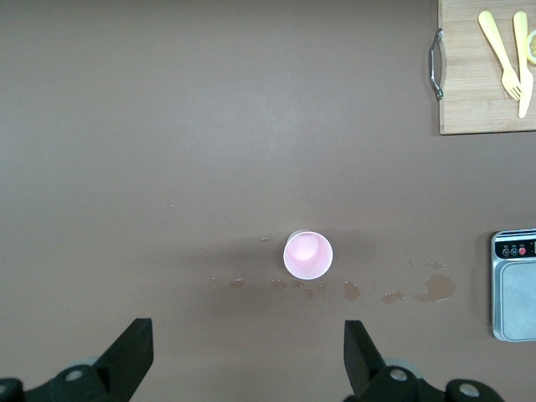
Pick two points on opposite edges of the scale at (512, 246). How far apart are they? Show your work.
Actual span ≈ 19.6 cm
Edge pixels: (513, 230), (513, 341)
Span in the image = 341 - 230 = 111 px
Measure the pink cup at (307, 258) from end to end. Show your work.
Actual span ≈ 8.5 cm
Edge pixels: (307, 230), (307, 279)
Span in the image = 279 - 230 = 49 px
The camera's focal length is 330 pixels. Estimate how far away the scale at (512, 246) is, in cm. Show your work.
Distance from the camera = focal length · actual span / span in the image = 330 · 19.6 / 111 = 58.3 cm
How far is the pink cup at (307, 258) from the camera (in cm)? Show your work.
Distance from the camera = focal length · actual span / span in the image = 330 · 8.5 / 49 = 57.2 cm
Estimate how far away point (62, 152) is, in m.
0.562
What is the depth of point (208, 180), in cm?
57.2
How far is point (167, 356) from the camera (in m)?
0.599
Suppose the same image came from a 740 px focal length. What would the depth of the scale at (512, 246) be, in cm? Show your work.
Distance from the camera = focal length · actual span / span in the image = 740 · 19.6 / 111 = 130.7 cm
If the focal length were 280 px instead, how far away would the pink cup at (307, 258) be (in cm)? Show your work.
Distance from the camera = focal length · actual span / span in the image = 280 · 8.5 / 49 = 48.6 cm
